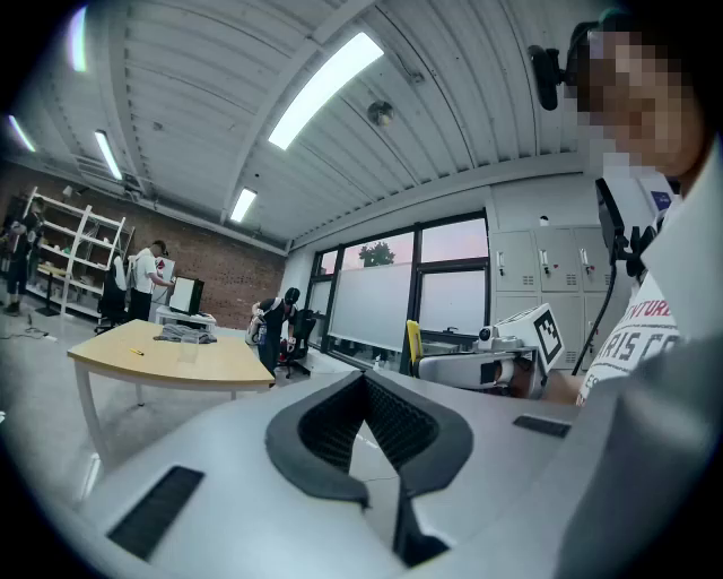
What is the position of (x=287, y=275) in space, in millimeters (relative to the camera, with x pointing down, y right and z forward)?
(-367, -2038, 4459)

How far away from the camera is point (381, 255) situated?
2894mm

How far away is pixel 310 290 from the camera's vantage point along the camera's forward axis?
4.108 metres

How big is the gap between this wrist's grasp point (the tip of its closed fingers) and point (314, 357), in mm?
3143

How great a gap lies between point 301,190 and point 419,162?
183.7 cm

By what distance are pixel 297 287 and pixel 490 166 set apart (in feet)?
13.586

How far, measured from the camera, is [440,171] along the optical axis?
1.774 metres

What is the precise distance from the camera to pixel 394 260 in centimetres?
267.9

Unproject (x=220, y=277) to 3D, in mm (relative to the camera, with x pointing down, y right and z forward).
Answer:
(-274, -3480, 3513)

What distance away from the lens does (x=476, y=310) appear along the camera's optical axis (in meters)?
1.724

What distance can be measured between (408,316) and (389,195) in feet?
5.919

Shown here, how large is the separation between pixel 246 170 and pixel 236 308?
3.261 metres

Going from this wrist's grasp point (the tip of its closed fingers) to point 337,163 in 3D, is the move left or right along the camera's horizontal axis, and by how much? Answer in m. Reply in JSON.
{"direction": "left", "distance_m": 0.323}

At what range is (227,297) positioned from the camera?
3625mm

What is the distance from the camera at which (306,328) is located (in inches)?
114.32

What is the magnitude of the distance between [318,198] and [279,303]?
185.3cm

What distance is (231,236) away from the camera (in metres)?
3.663

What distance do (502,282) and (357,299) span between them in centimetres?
230.2

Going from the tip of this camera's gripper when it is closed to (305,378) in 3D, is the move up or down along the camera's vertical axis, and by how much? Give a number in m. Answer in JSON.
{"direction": "down", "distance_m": 1.508}

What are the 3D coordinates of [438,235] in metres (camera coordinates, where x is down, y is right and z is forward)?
(-0.751, 1.093, 2.238)

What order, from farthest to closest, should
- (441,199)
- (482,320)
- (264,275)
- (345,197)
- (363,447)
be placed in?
(264,275), (345,197), (441,199), (482,320), (363,447)

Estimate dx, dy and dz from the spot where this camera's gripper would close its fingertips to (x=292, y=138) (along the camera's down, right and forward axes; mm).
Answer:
(-1436, -648, 1091)

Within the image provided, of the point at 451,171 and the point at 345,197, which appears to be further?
the point at 345,197

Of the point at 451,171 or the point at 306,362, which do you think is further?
the point at 306,362

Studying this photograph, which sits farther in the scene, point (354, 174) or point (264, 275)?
point (264, 275)

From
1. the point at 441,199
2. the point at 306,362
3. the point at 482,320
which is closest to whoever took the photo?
the point at 482,320

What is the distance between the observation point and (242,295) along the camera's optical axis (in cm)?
389.5
